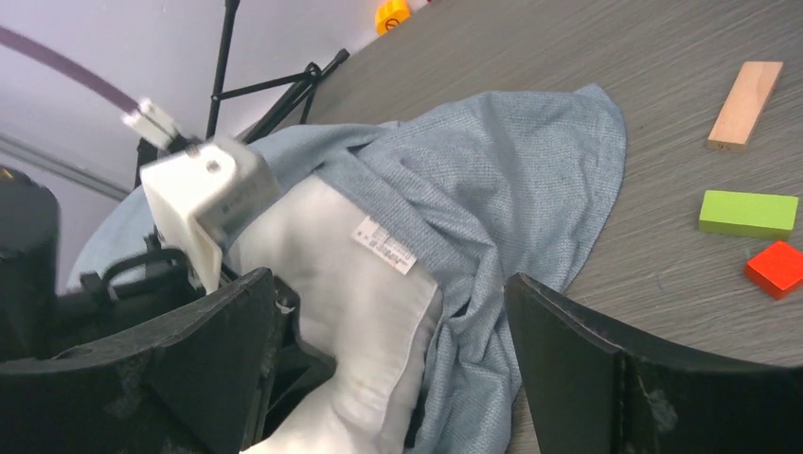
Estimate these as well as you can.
**Question:** Would the red block near [777, 268] have a bigger row number than the wooden block near [746, 105] in an image array where row 0 is the top?
(1) no (2) yes
**Answer:** 2

**Question:** In a left-to-right scan of the image, is the green block near [748, 213] met after or before the midpoint?
(1) before (2) after
**Answer:** 2

**Question:** If this image were displayed mirrored, would the red block near [777, 268] show up on the left or right half?
(1) right (2) left
**Answer:** 2

**Question:** A stop to keep the wooden block near [746, 105] from being shoved away by the gripper should go on which side of the wooden block near [746, 105], left or right, in the camera's view?
(1) left (2) right
**Answer:** 2

